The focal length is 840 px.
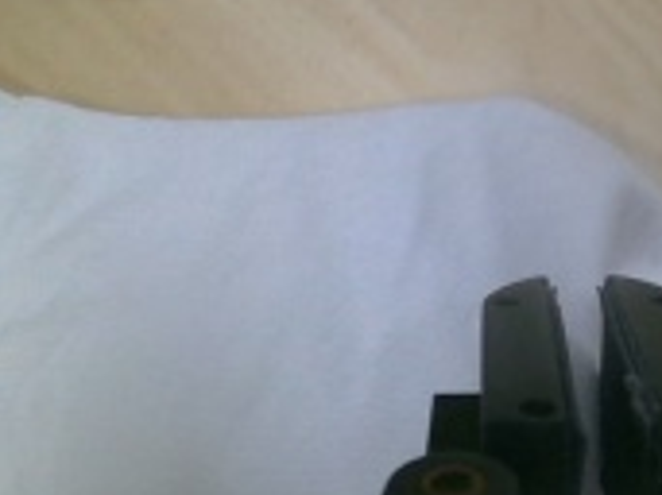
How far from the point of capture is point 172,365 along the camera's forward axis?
0.543 ft

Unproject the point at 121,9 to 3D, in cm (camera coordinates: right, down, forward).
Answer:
(-4.3, -5.1, 19.7)

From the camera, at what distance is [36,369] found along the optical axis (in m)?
0.174

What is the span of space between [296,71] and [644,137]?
0.073m

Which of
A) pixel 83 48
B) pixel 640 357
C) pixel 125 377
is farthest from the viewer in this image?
pixel 83 48

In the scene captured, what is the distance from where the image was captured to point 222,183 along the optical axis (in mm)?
176

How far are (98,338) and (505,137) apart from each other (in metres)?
0.087

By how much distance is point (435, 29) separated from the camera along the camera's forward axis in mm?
176

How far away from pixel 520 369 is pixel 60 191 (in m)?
0.128

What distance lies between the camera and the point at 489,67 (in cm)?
17.0

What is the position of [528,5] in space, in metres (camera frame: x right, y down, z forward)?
(0.041, -0.050, 0.172)

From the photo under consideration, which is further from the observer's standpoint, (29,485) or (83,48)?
(83,48)

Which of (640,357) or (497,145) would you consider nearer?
(640,357)

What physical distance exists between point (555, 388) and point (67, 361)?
11.8 centimetres

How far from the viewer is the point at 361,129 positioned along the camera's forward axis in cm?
17.0

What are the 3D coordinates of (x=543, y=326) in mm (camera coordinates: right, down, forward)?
(23, 9, 89)

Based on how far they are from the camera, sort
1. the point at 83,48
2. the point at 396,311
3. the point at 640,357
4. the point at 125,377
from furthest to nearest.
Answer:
the point at 83,48 > the point at 125,377 > the point at 396,311 > the point at 640,357

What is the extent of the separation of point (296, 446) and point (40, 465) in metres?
0.050

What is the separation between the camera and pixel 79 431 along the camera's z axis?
167mm

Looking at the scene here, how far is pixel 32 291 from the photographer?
0.179m

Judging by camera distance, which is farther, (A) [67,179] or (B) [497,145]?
(A) [67,179]

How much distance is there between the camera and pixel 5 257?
0.184 metres

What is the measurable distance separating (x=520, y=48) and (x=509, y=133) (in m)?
0.022
